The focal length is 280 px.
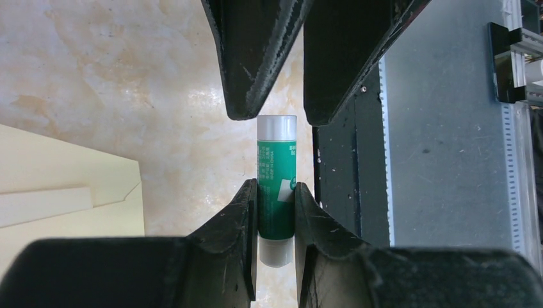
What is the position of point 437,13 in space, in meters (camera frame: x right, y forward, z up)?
(0.286, 0.487, 0.250)

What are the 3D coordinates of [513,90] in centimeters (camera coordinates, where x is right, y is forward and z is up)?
(50.1, 57.8, 13.3)

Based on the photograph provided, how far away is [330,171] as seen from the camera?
0.36 meters

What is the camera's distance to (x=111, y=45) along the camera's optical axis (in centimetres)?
25.3

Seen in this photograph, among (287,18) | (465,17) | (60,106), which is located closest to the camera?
(287,18)

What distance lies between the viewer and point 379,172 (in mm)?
393

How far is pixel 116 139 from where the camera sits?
24.9 cm

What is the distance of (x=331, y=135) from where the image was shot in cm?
36.1

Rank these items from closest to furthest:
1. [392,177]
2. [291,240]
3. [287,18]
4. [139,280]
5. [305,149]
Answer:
[139,280], [287,18], [291,240], [305,149], [392,177]

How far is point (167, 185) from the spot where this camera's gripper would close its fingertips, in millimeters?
158

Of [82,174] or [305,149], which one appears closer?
[82,174]

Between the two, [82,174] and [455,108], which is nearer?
[82,174]

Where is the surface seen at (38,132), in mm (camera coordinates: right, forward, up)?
(-196, 225, 18)

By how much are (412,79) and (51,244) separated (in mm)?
495

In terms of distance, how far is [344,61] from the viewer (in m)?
0.12

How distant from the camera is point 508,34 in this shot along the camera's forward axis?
1.920 feet

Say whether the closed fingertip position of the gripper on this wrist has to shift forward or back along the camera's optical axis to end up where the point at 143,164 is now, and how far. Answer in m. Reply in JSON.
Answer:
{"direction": "forward", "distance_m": 0.109}

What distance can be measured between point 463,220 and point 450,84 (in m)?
0.24

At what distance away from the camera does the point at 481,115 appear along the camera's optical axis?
1.746 ft

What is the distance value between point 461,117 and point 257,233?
51.5 cm

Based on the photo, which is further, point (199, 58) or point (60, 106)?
point (199, 58)

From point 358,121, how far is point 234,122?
177 mm

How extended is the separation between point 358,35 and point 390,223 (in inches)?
13.57

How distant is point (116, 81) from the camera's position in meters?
0.25

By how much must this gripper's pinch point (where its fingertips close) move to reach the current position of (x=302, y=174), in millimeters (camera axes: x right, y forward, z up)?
(32, 189, -5)

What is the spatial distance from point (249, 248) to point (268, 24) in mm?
77

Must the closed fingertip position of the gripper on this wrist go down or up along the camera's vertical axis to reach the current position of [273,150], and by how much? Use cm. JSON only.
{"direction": "up", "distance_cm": 2.1}
